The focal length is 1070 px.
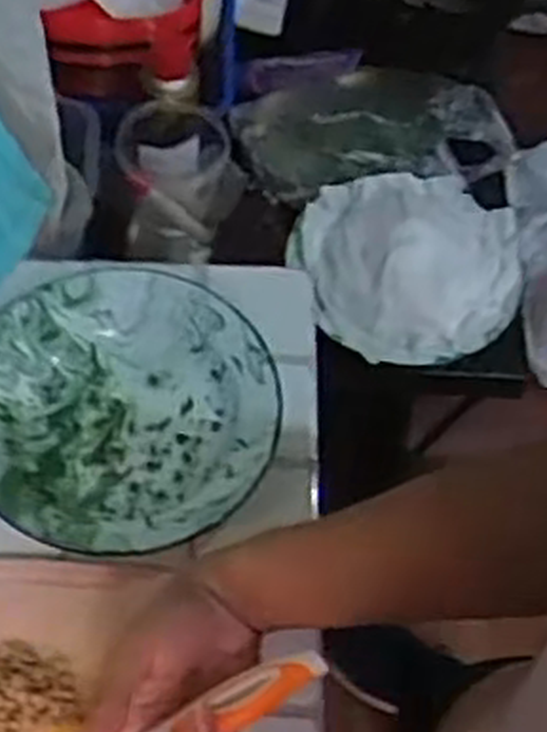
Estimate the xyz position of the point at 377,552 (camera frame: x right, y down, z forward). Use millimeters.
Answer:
(59, 107, 615)

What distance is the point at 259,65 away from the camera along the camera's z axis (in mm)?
1093

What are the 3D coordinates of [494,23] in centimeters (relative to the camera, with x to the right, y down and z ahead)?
(22.8, -35.4, 116.8)

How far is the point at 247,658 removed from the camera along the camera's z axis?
614mm

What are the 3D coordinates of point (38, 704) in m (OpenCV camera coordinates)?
(-0.139, 0.201, 0.615)

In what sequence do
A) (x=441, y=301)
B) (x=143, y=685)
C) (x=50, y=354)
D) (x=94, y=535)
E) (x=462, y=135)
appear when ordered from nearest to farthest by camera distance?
1. (x=143, y=685)
2. (x=94, y=535)
3. (x=50, y=354)
4. (x=441, y=301)
5. (x=462, y=135)

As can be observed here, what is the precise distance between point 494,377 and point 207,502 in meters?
0.422

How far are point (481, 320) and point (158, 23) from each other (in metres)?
0.394

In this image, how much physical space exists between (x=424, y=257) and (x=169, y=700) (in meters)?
0.513

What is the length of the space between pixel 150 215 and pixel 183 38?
0.539 feet

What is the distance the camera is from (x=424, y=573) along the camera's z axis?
61.3 cm

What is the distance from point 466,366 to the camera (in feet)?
3.221

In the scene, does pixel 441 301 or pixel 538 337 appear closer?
pixel 441 301

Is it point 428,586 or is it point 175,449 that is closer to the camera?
point 428,586

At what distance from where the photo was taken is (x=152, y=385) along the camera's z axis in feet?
2.445

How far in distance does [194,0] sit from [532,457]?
0.610 meters

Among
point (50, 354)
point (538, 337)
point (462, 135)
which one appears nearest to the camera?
point (50, 354)

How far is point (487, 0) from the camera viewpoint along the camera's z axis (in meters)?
1.145

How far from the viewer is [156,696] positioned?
23.28 inches

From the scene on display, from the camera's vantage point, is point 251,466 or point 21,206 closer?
point 251,466

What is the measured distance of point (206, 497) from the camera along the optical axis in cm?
68.7

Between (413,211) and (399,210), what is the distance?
0.040ft

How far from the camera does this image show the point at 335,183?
105.7 centimetres
